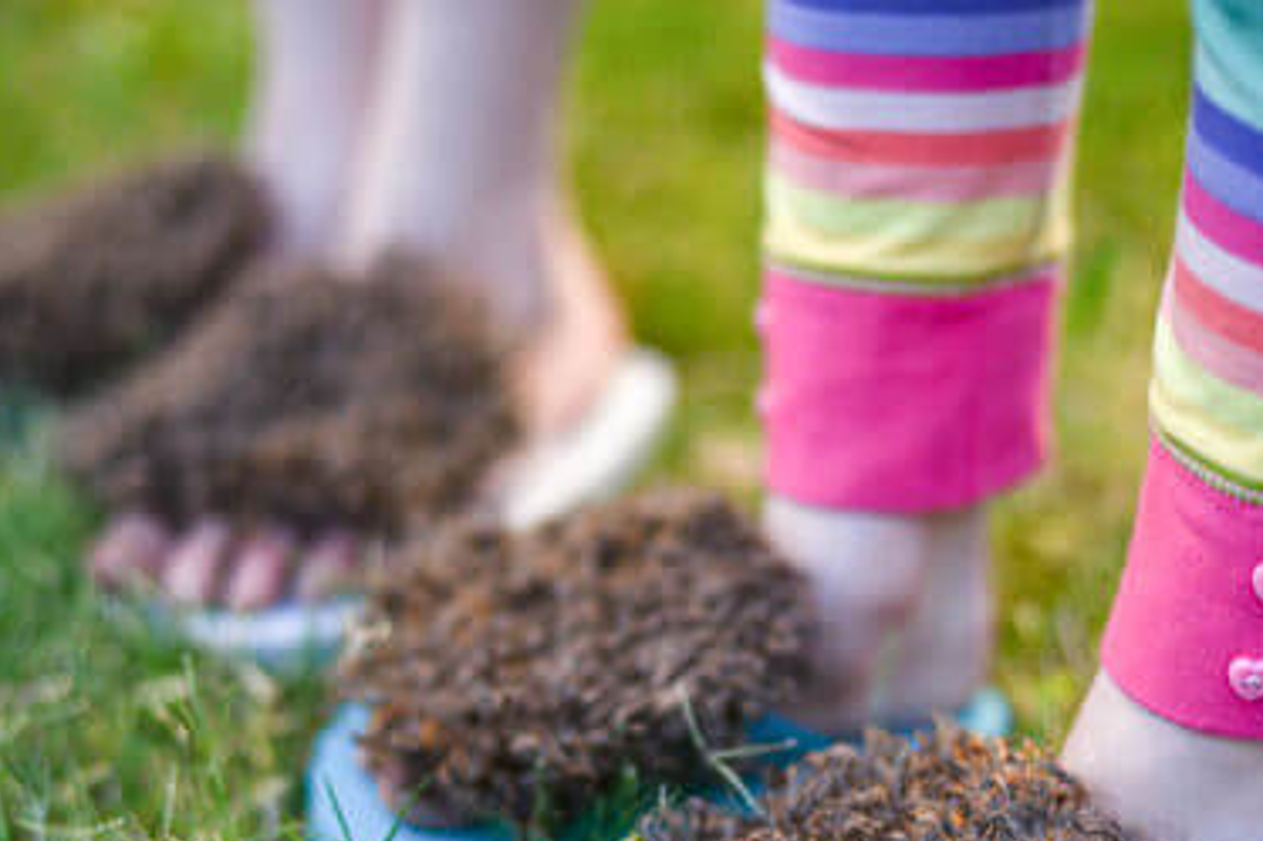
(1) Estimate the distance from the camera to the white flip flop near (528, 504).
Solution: The white flip flop near (528, 504) sits about 70.2 cm away.
